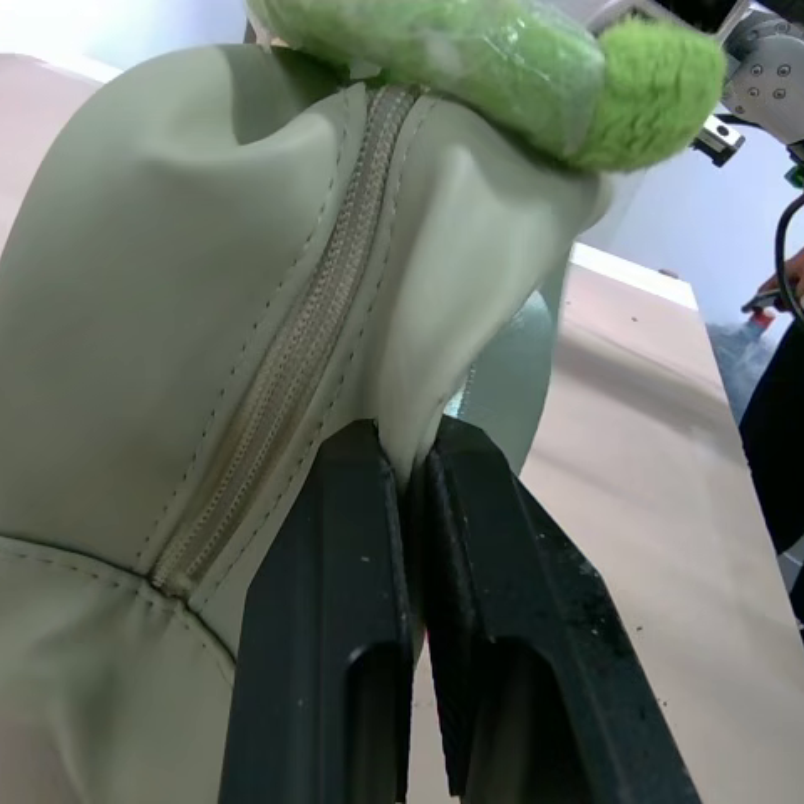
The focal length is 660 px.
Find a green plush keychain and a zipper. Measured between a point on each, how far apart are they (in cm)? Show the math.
Green plush keychain: at (617, 101), depth: about 9.3 cm
Zipper: at (287, 381), depth: about 10.3 cm
Gap across the image: about 6.2 cm
Depth gap = 10.3 - 9.3 = 1.0 cm
Straight-line distance = sqrt(gap across the image^2 + depth gap^2) = sqrt(6.2^2 + 1.0^2) = 6.3 cm
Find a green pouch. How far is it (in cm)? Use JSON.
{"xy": [263, 255], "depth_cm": 10.1}
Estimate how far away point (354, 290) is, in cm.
9.9
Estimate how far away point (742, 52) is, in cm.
32.4
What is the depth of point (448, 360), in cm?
8.8
